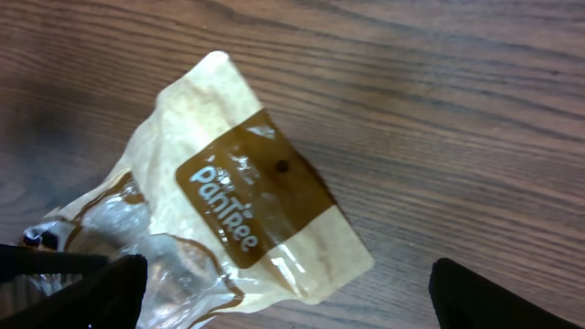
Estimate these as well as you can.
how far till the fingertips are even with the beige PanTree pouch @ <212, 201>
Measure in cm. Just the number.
8.0
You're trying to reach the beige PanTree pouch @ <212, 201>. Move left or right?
left
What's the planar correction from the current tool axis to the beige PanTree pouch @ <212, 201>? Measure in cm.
left: 4.7, down: 2.4
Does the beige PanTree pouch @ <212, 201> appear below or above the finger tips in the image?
above
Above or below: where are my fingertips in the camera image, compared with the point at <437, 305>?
above
